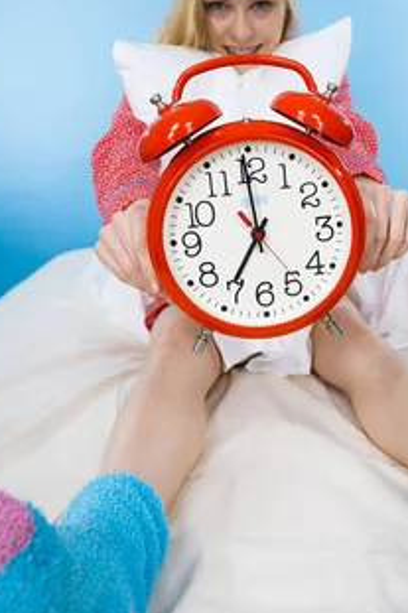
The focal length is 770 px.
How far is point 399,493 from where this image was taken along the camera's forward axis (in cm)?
87

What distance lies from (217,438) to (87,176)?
1703 millimetres

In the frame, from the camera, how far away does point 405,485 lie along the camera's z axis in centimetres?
89

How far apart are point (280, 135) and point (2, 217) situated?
197cm

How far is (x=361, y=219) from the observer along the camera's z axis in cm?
78

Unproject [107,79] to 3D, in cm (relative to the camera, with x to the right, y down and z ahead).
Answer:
(-30, -72, 244)

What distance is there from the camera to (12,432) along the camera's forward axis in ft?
3.55

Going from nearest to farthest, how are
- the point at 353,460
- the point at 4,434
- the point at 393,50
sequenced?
1. the point at 353,460
2. the point at 4,434
3. the point at 393,50

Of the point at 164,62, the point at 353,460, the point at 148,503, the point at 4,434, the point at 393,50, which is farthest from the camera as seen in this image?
the point at 393,50

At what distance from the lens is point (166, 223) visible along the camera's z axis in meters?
0.79

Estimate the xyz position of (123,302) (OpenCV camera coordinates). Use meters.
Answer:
(-0.15, -0.01, 1.45)

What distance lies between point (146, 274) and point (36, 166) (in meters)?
1.83

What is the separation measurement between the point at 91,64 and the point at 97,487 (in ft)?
6.39

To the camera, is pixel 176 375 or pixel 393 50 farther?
pixel 393 50

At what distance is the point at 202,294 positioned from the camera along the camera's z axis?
0.82 m

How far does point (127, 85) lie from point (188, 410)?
0.65 m

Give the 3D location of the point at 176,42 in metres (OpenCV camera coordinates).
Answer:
(-0.05, -0.49, 1.43)

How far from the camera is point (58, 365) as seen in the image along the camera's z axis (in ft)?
4.32

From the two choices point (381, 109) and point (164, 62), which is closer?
point (164, 62)

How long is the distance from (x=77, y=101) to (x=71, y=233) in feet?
1.42

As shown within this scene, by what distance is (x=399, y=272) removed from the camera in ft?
4.49

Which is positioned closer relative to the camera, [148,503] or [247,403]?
[148,503]

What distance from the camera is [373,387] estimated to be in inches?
39.2
